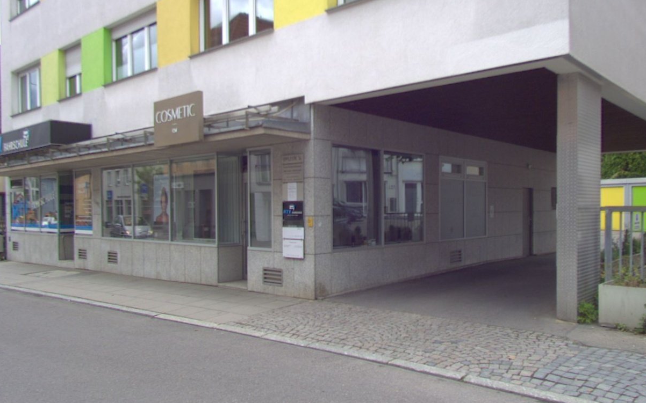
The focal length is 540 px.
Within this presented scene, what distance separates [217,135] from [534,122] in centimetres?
659

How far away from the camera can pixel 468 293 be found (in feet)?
27.9

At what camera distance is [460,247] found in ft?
40.0

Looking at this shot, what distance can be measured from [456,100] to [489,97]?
54cm

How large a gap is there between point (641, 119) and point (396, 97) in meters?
5.69

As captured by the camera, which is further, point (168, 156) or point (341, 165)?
point (168, 156)

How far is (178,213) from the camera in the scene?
12.2 meters

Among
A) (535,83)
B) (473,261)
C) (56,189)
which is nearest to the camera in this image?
(535,83)

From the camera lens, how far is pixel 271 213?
416 inches

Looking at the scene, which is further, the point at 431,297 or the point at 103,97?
the point at 103,97

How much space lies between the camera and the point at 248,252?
9.79 meters

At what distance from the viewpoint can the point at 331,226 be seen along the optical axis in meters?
8.94

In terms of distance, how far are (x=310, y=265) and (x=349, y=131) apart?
2381 millimetres

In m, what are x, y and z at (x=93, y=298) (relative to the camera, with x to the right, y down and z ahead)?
(-4.08, 1.68, 9.70)

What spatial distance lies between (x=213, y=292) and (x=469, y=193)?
642 cm

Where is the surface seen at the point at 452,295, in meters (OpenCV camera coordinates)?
(2.06, 1.45, 8.38)

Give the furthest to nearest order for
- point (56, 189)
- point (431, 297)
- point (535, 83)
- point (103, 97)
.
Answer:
point (56, 189), point (103, 97), point (431, 297), point (535, 83)

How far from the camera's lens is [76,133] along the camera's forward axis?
540 inches

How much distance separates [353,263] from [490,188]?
5.55 m

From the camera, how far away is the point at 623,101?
8.81m

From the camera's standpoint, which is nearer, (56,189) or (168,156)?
(168,156)

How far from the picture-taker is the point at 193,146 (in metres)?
10.0

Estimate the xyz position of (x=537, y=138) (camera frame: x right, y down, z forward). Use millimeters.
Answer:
(5615, -1593, 13850)
